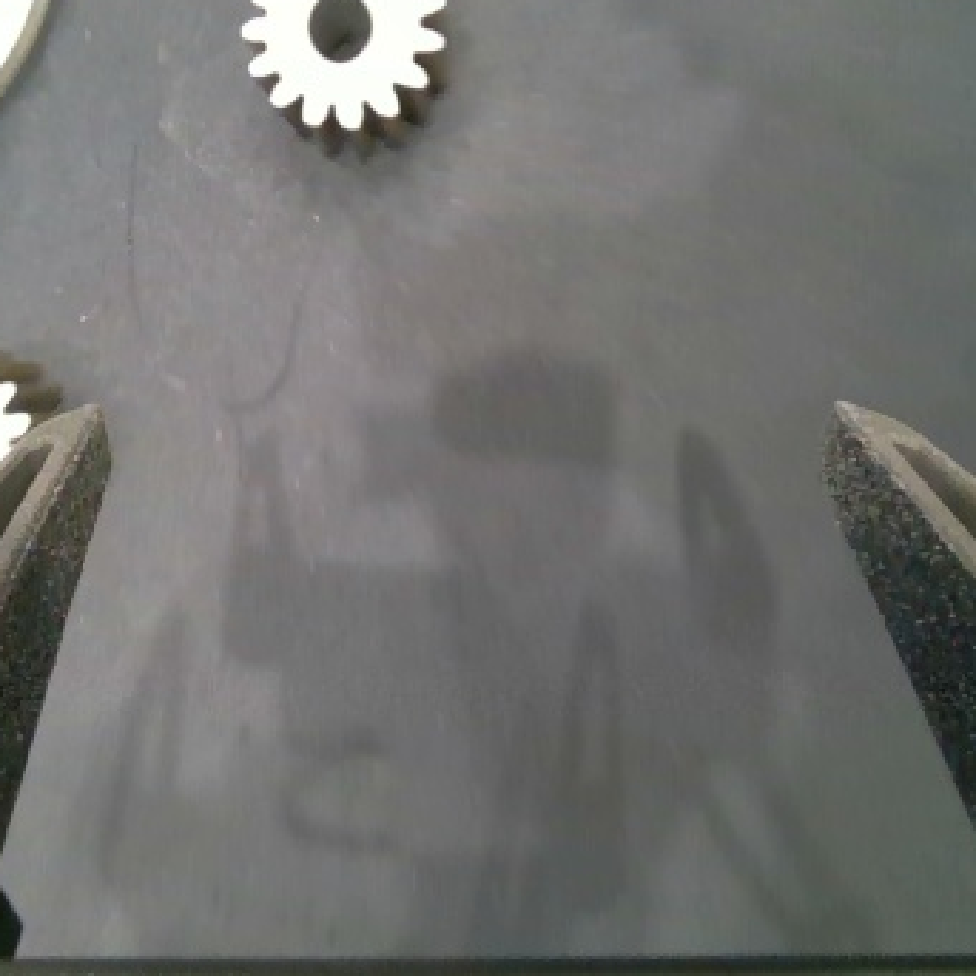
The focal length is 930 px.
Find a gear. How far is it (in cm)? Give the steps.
Location: (340, 32)
Opposite edges: (260, 48), (439, 48)
Size in pixels = 439 - 260 = 179 px
Physical size ~ 4.1 cm
Distance from the camera = focal length * physical size / size in pixels = 930 * 4.1 / 179 = 21.3 cm
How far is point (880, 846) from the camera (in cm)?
22.5
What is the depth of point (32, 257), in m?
0.233
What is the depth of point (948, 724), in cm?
9.6
